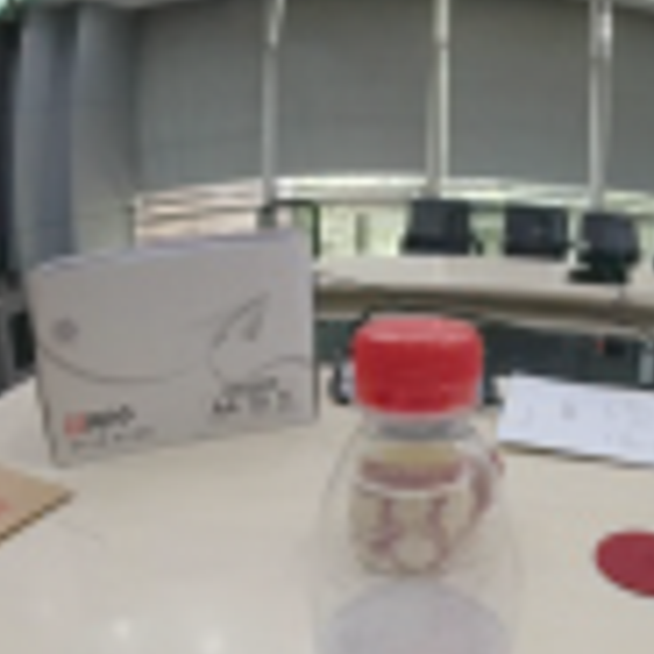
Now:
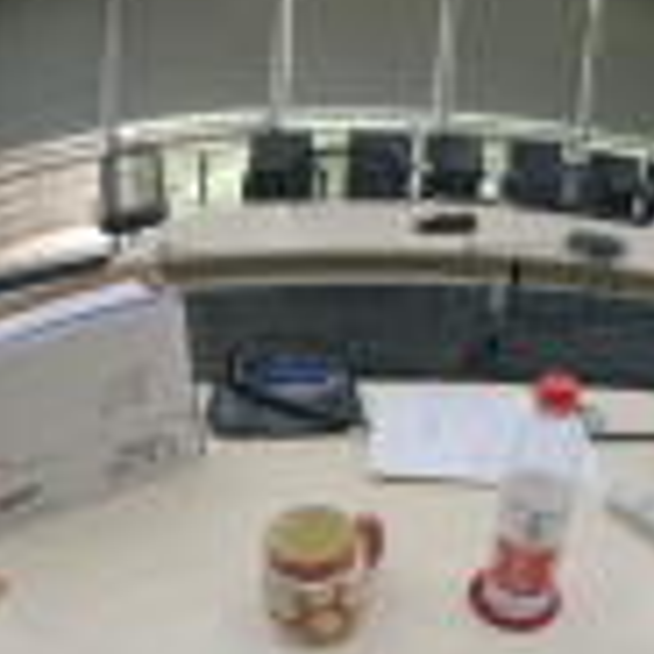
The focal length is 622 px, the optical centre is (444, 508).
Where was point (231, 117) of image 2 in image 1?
[389, 181]
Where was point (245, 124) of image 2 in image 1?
[403, 189]
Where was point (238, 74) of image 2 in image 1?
[395, 138]
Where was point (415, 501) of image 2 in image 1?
[548, 470]
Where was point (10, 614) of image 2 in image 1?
[67, 520]
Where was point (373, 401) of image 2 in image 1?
[508, 387]
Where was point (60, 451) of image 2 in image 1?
[162, 376]
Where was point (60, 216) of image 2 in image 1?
hidden
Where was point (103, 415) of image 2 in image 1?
[212, 345]
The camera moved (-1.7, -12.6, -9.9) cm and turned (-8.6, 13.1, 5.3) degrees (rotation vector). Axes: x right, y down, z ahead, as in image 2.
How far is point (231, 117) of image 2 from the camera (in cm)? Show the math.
In image 1: (389, 181)
Lens distortion: too large to triangulate
Estimated depth ≈ 397.4 cm
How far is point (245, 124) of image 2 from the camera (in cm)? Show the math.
In image 1: (403, 189)
Lens distortion: too large to triangulate
Estimated depth ≈ 404.7 cm
